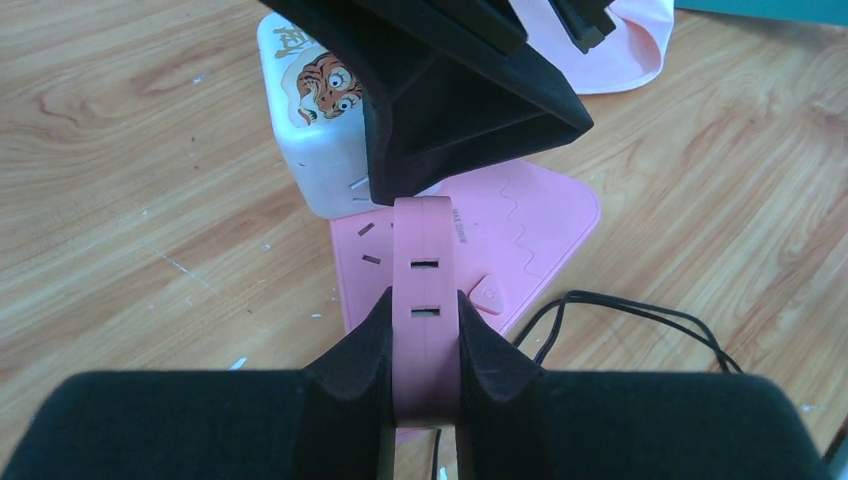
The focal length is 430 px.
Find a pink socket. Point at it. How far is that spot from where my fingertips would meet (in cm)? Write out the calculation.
Where the fingertips would meet: at (429, 298), depth ≈ 14.9 cm
Pink socket: at (425, 310), depth ≈ 10.7 cm
Ahead = object depth - fingertip depth = 10.7 - 14.9 = -4.2 cm
Right of the fingertips ≈ -0.1 cm
Down from the fingertips ≈ -0.2 cm
Total distance = √(ahead² + right² + down²) = √((-4.2)² + (-0.1)² + (-0.2)²) = 4.2 cm
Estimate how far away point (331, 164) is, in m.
0.140
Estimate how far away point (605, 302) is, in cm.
22.6
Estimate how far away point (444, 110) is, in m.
0.116
